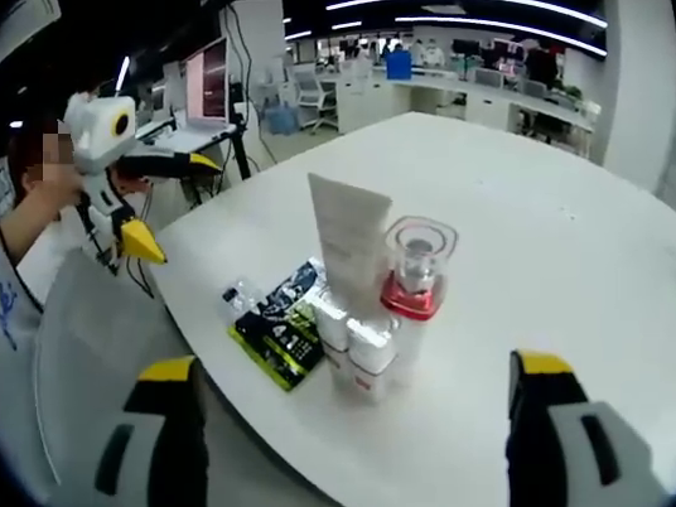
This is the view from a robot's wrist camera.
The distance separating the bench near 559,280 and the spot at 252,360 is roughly sixteen inches.
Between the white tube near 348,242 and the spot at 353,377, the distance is four inches.
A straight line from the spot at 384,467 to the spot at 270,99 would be one hundred sixty-one inches long.
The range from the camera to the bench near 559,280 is eleven inches.
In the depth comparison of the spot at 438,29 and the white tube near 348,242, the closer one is the white tube near 348,242.
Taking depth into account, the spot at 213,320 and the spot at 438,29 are two hundred fourteen inches apart.
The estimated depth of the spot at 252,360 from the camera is ten inches.
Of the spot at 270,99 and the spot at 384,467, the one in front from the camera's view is the spot at 384,467.
